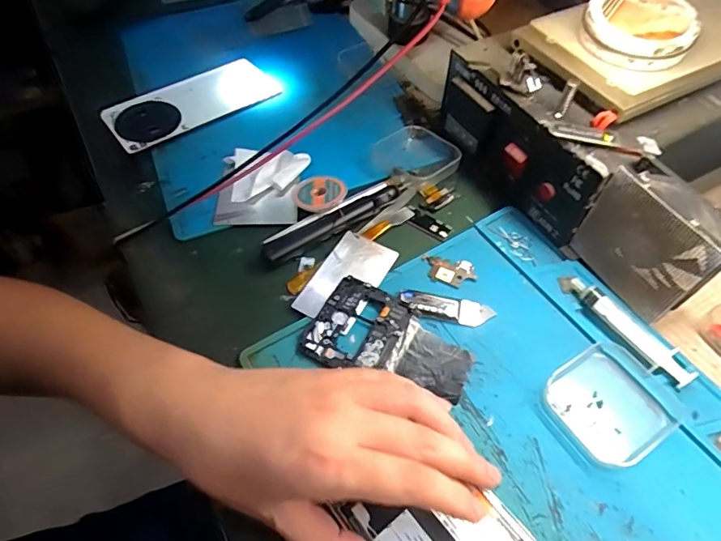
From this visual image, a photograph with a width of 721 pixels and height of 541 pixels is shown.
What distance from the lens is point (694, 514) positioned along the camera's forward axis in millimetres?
262

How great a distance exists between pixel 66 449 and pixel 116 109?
0.96m

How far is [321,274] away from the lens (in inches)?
13.80

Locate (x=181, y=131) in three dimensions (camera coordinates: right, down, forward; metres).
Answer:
(-0.167, -0.130, 0.443)

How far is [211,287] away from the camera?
361mm

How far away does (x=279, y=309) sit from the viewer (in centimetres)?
34.2

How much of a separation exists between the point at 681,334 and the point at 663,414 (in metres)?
0.07

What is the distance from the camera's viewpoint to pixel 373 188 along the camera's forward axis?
1.296ft

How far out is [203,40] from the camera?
0.60 metres

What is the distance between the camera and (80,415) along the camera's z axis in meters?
1.09

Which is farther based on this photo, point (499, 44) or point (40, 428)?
point (40, 428)

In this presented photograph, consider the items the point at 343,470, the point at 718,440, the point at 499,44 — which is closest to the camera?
the point at 343,470

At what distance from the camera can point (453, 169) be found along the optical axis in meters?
0.41

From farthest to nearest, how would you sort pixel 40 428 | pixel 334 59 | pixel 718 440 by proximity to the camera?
pixel 40 428 → pixel 334 59 → pixel 718 440

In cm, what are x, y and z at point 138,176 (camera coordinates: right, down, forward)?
(-19.9, -8.5, 42.5)

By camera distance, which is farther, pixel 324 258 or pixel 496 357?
pixel 324 258

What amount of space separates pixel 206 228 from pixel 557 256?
0.28 metres

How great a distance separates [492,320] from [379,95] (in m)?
0.26

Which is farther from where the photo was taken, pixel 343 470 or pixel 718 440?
pixel 718 440

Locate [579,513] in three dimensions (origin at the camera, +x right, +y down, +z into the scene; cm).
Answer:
(12.2, 13.5, 26.3)

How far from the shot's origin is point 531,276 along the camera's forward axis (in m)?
0.35

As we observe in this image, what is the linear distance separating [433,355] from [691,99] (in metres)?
0.26

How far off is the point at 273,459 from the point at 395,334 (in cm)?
12.9
